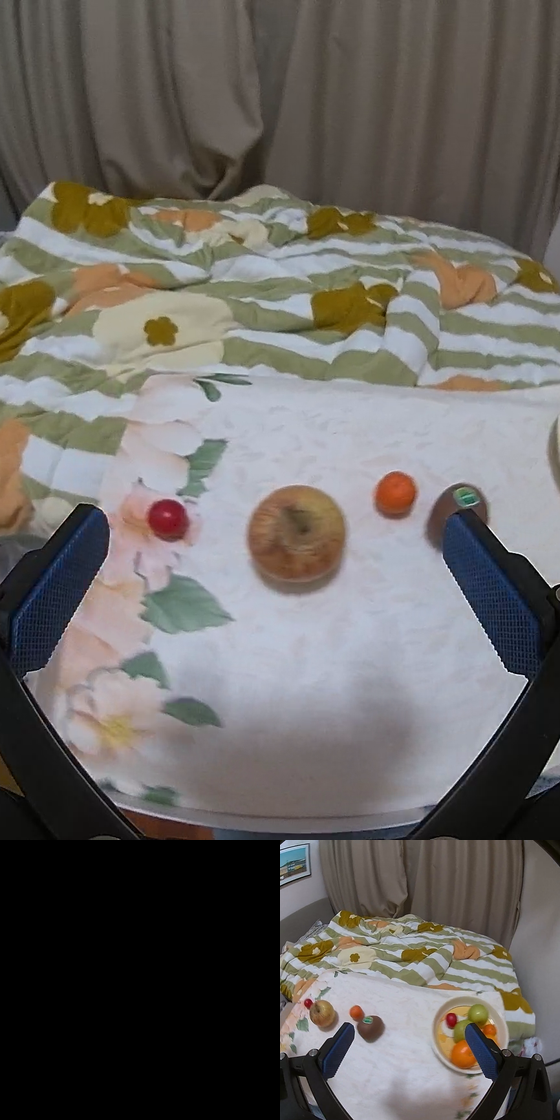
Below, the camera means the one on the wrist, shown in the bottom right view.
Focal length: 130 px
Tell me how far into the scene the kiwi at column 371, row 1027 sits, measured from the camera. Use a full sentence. The camera sees the kiwi at column 371, row 1027 at a depth of 25.6cm.
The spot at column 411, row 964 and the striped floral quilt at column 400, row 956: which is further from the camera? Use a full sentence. In terms of distance to the camera, between the spot at column 411, row 964 and the striped floral quilt at column 400, row 956 the larger belongs to the striped floral quilt at column 400, row 956.
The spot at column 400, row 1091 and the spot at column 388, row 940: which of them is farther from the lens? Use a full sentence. Given the spot at column 400, row 1091 and the spot at column 388, row 940, the farther one from the lens is the spot at column 388, row 940.
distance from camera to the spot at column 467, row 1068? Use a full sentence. The distance between the lens and the spot at column 467, row 1068 is 21.4cm.
